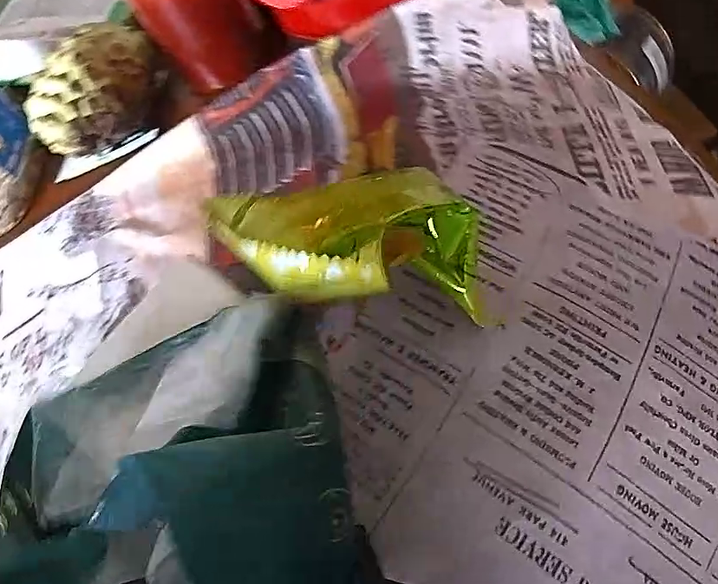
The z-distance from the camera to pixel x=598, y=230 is 174 millimeters.
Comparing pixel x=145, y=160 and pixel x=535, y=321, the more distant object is pixel x=145, y=160.
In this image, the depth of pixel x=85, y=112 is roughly 244 millimeters.
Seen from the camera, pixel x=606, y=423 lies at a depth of 140 millimeters.
